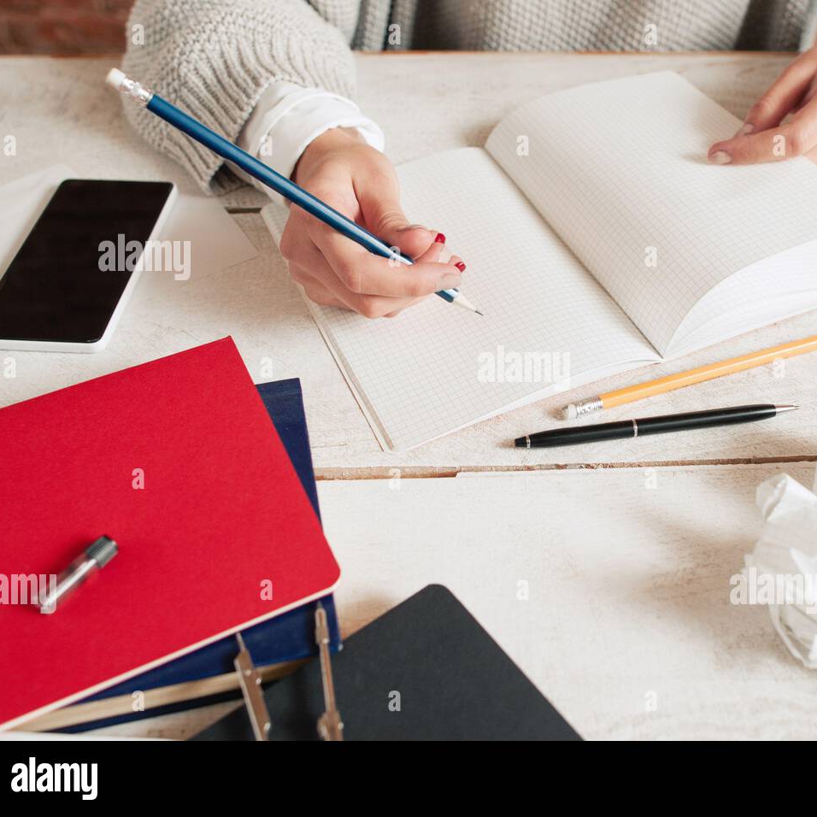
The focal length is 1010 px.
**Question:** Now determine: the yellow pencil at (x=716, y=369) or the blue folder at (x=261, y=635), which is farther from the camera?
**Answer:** yellow pencil

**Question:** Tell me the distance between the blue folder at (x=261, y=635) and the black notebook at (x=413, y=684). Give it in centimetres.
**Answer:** 5.8

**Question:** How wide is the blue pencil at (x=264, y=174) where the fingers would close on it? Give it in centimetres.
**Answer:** 0.7

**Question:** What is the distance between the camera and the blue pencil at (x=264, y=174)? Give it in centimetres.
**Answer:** 43.7

